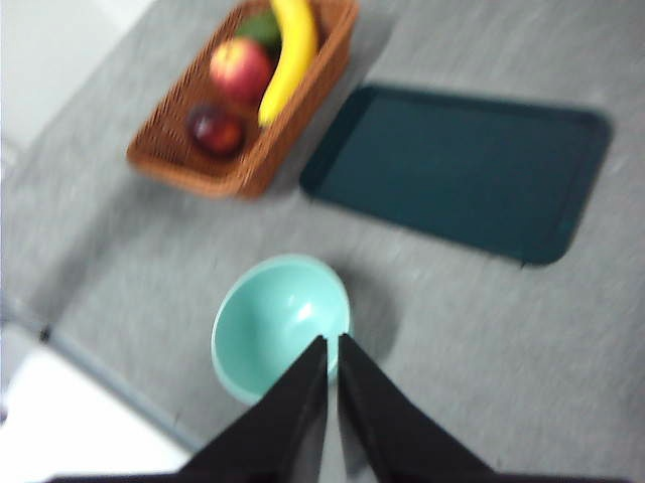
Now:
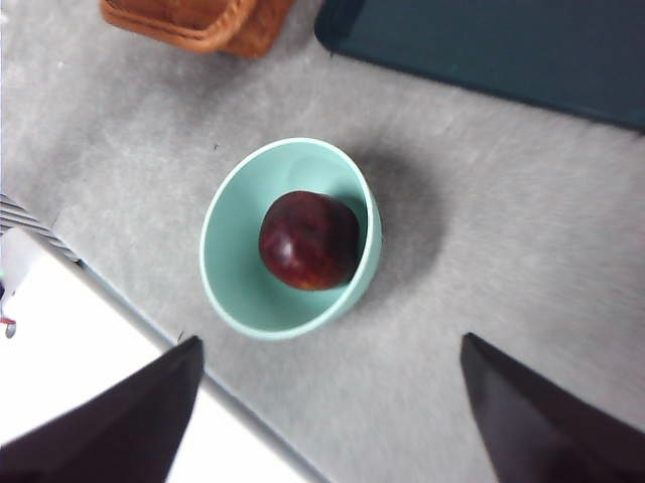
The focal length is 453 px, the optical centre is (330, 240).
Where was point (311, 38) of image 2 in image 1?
[296, 187]
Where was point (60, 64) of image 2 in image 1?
[73, 192]
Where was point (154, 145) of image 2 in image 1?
[160, 260]
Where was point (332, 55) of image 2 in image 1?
[312, 199]
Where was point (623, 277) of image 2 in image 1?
[518, 359]
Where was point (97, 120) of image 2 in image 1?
[107, 237]
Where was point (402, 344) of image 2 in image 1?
hidden
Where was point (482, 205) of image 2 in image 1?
[423, 309]
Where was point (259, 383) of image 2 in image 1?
hidden
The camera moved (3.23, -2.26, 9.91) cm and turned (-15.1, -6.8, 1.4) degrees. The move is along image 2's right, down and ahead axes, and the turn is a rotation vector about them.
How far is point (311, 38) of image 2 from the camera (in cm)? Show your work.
In image 1: (296, 187)
Lens distortion: small
With the camera's turn undone = (296, 187) rotated by (15.1, 6.8, -1.4) degrees = (347, 59)
Parallax in x = 347 - 311 = 36 px
Pixels from centre = 347 - 330 = 17 px
Depth = (focal length · move right - pixels from centre · move ahead) / parallax = (453 · 3.23 - 17 · 9.91) / 36 = (1463.19 - 168.47) / 36 = 1294.72 / 36 = 36.0 cm
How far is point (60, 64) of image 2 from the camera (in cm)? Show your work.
In image 1: (73, 192)
Lens distortion: small
With the camera's turn undone = (73, 192) rotated by (15.1, 6.8, -1.4) degrees = (124, 77)
Parallax in x = 124 - 60 = 64 px
Pixels from centre = 124 - 330 = -206 px
Depth = (focal length · move right - pixels from centre · move ahead) / parallax = (453 · 3.23 - (-206) · 9.91) / 64 = (1463.19 - (-2041.46)) / 64 = 3504.65 / 64 = 54.8 cm
